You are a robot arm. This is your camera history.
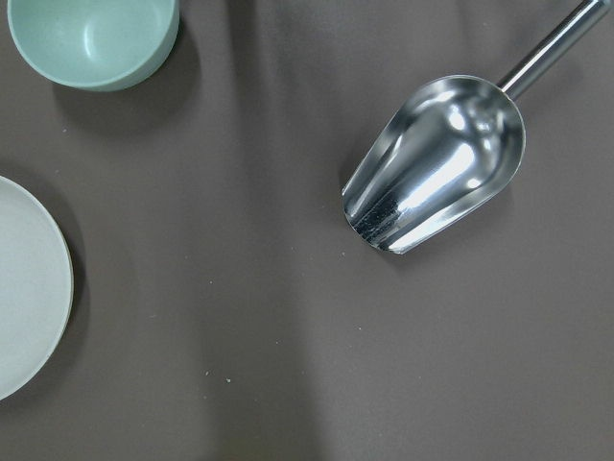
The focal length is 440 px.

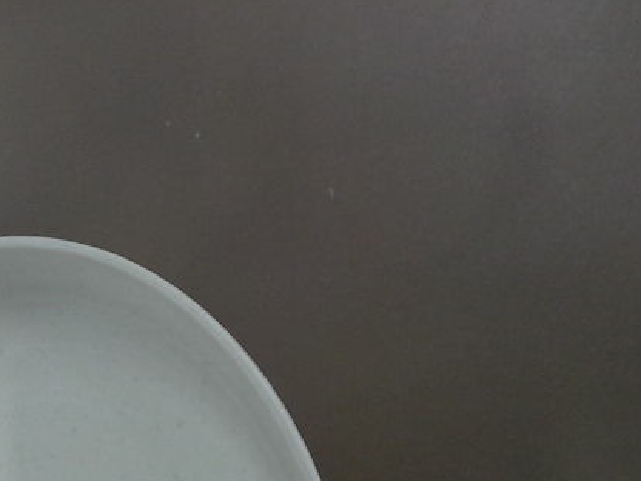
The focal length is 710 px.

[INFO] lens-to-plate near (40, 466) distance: 8 inches
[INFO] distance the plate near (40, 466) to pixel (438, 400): 5 inches
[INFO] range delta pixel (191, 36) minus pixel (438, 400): 2 inches
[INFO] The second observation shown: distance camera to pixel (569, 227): 10 inches
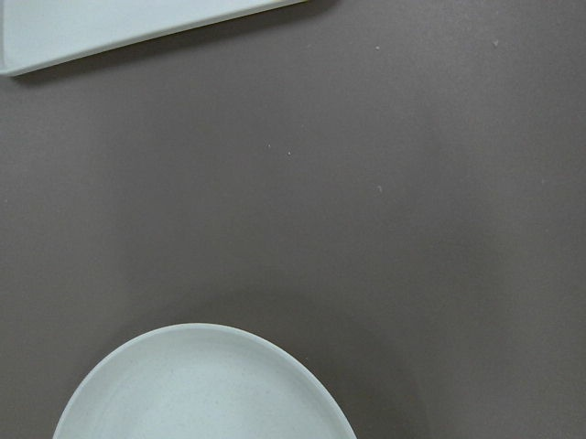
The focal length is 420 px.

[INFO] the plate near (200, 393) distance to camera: 10 inches
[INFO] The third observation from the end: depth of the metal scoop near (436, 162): 14 inches
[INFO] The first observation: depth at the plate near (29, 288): 15 inches
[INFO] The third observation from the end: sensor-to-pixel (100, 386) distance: 15 inches
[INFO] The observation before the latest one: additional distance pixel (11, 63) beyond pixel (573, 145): 2 inches
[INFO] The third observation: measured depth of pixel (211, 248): 11 inches
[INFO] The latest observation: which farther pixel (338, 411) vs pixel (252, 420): pixel (252, 420)
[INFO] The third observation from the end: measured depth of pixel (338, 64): 15 inches
